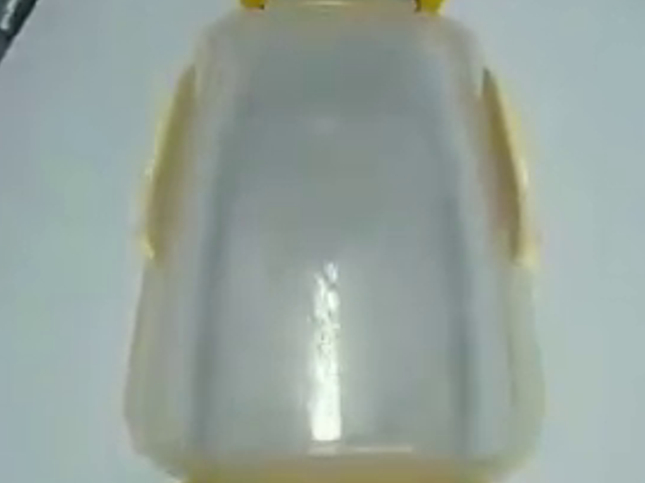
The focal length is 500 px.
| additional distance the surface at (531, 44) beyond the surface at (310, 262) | 10.8 cm. |
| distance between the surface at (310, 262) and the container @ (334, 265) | 0.8 cm. |
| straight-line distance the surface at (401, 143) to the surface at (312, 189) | 4.1 cm. |
